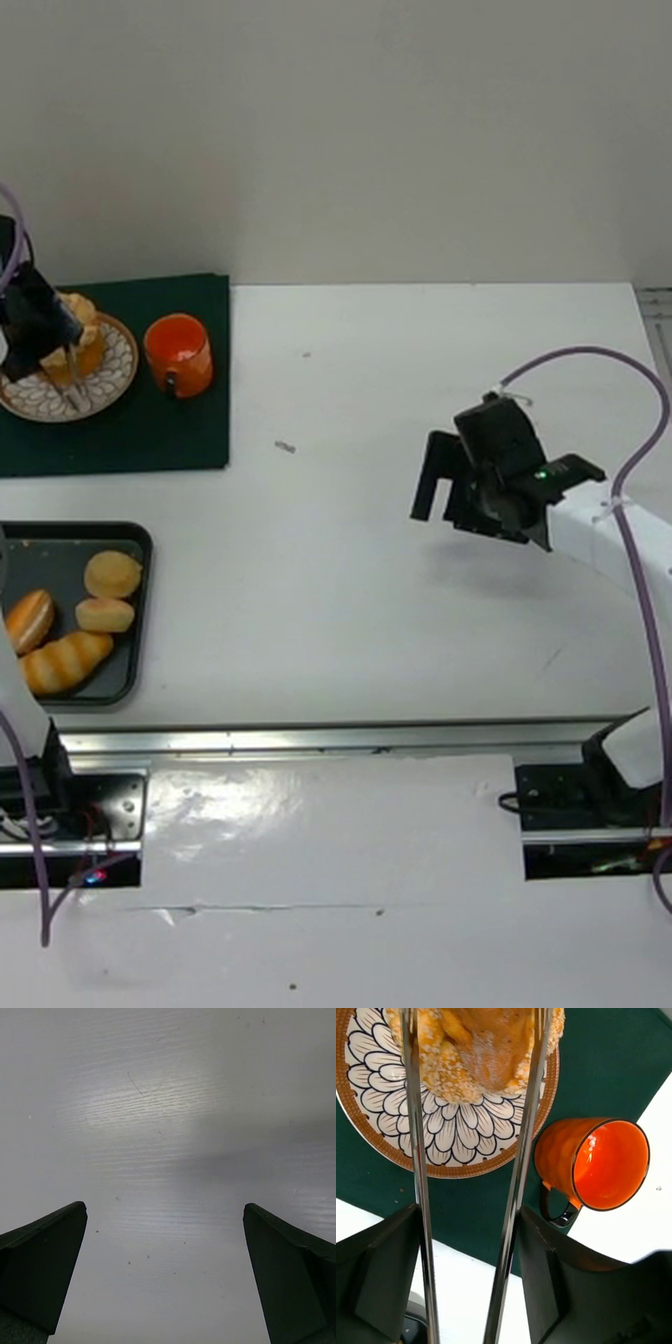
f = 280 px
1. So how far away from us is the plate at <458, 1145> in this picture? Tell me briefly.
Maybe 27.9 centimetres.
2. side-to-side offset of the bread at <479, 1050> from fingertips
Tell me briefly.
0.5 centimetres right, roughly.
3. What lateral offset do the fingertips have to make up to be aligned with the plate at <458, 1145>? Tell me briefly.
1.6 centimetres left, roughly.
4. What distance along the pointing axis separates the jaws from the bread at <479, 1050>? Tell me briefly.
Approximately 8.5 centimetres.
